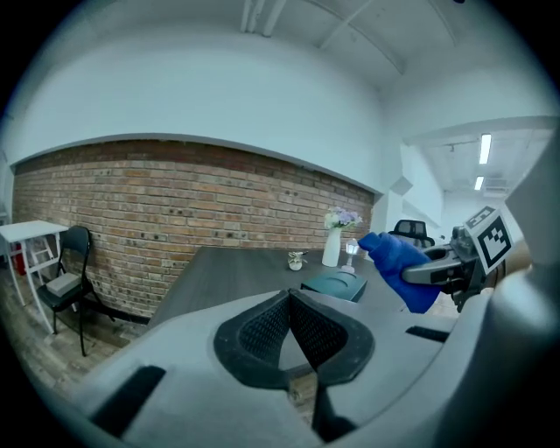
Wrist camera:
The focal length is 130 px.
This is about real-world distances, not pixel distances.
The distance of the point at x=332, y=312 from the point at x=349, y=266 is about 72.6 centimetres.
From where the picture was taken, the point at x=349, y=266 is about 68.1 centimetres away.
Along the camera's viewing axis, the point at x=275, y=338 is 7.8 centimetres out.
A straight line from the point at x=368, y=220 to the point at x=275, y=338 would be 165.9 centimetres long.
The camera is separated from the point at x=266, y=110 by 71.8 centimetres.
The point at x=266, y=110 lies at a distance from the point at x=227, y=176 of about 51.9 centimetres.
